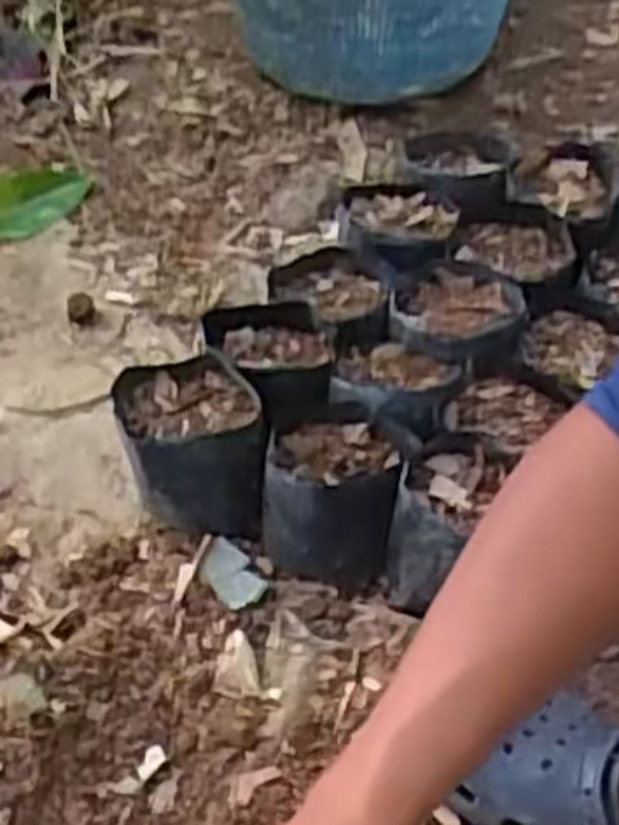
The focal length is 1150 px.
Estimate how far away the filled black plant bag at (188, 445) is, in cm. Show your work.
Edges: (203, 353), (202, 539)
True size ≈ 13.1 cm
Size in the image = √((203 - 202)² + (539 - 353)²) = 186 px
Depth = focal length × true size / size in the image = 1150 × 13.1 / 186 = 81.0 cm
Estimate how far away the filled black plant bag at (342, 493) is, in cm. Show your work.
Edges: (340, 414), (342, 596)
True size ≈ 12.5 cm
Size in the image = √((342 - 340)² + (596 - 414)²) = 182 px
Depth = focal length × true size / size in the image = 1150 × 12.5 / 182 = 79.0 cm
